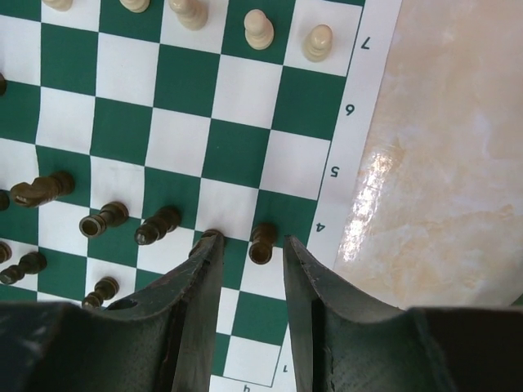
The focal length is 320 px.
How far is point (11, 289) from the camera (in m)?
0.238
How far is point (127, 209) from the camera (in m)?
0.214
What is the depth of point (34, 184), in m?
0.188
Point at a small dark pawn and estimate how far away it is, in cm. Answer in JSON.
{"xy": [264, 236], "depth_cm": 19.4}
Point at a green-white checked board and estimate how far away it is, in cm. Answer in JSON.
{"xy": [160, 113], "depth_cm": 19.7}
